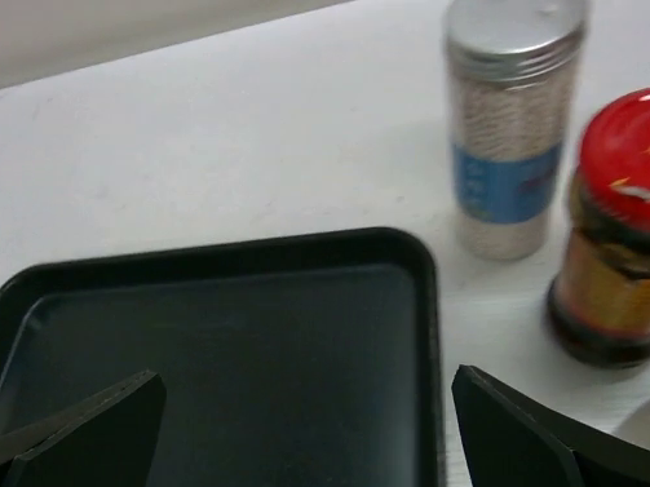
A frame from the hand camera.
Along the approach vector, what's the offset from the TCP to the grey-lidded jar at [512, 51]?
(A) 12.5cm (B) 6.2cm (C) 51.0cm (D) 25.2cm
A
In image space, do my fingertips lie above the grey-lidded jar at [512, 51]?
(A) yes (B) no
B
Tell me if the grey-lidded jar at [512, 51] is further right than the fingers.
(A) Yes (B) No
A
